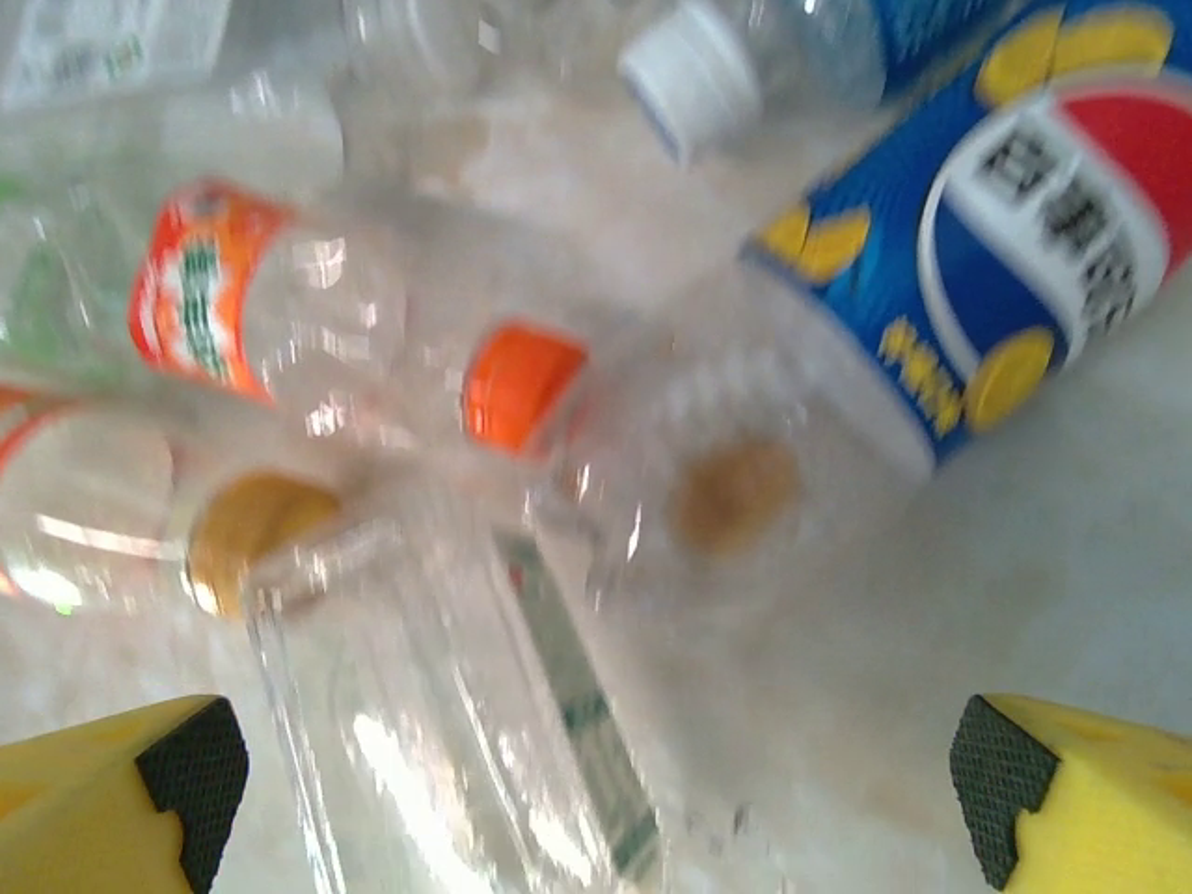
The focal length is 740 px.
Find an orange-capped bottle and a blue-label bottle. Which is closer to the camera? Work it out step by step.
Orange-capped bottle: pixel (524, 386), depth ≈ 16.1 cm
Blue-label bottle: pixel (1006, 244), depth ≈ 11.4 cm
Compare the depths: 11.4 < 16.1
Closer: blue-label bottle
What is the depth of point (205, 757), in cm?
8.6
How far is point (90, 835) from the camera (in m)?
0.07
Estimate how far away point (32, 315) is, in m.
0.21
